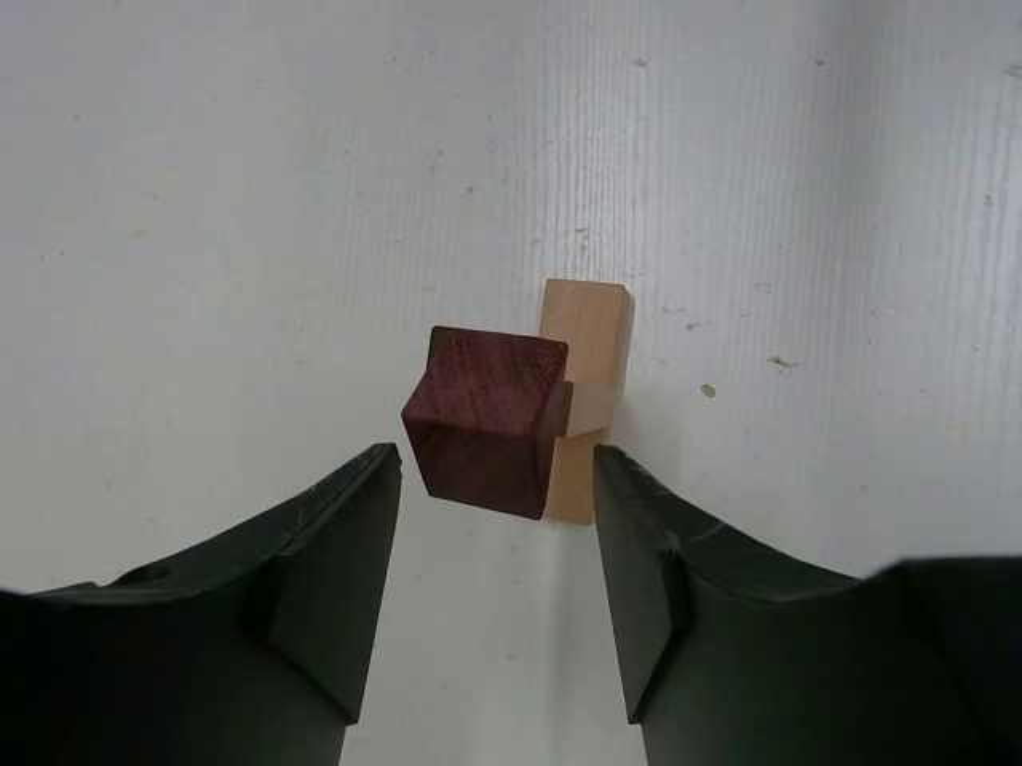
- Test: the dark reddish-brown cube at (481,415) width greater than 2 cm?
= Yes
